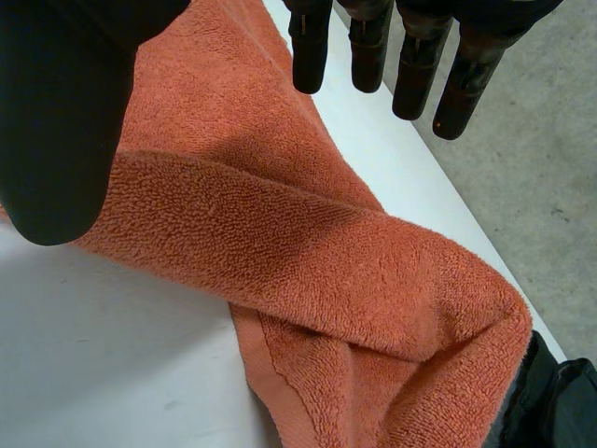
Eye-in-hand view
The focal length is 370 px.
I want the one farther from the camera, point x=557, y=26 or point x=334, y=366. Use a full sentence. Seen from the camera, of point x=557, y=26 and point x=334, y=366 the further one is point x=557, y=26.
Point x=270, y=329 — depth? Use a full sentence. Measured from the camera, point x=270, y=329 is 19.1 cm away.
How much is the distance from point x=430, y=314 to point x=399, y=359? Use a full sentence. The direct distance between point x=430, y=314 and point x=399, y=359 works out to 3.5 cm.
What's the distance to point x=430, y=314 from the camera position? Use a full sentence. Point x=430, y=314 appears at a camera distance of 23.1 cm.
Please report the distance between the lens and point x=399, y=359. Use a full sentence. The distance between the lens and point x=399, y=359 is 22.5 cm.
What's the depth of point x=505, y=113 in this frame? Use a full sentence. The depth of point x=505, y=113 is 56.7 cm.
camera to point x=48, y=408 distance pls
Use a full sentence. Point x=48, y=408 is at a depth of 12.3 cm.
